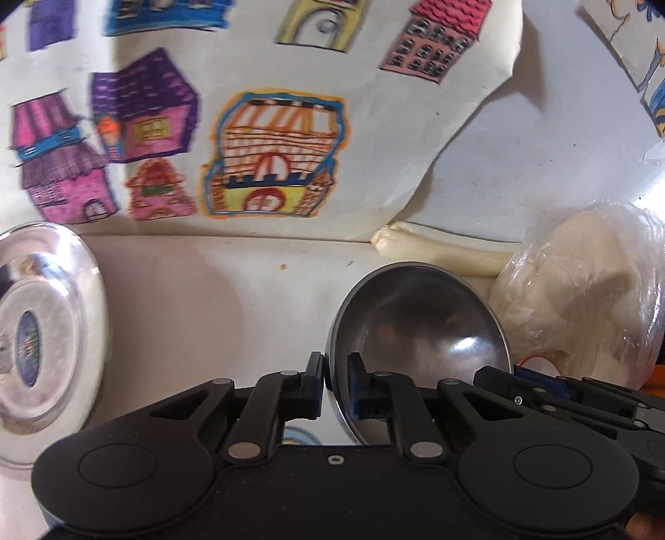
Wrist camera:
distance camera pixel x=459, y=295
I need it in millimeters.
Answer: 178 millimeters
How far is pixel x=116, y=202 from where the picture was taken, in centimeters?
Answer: 16.5 centimeters
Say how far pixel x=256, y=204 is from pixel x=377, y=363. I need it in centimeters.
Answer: 12.7 centimeters
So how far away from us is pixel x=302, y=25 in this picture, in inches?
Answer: 3.9 inches
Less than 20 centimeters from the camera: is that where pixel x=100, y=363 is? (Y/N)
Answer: Y
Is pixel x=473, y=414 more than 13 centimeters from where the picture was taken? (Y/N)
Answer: N
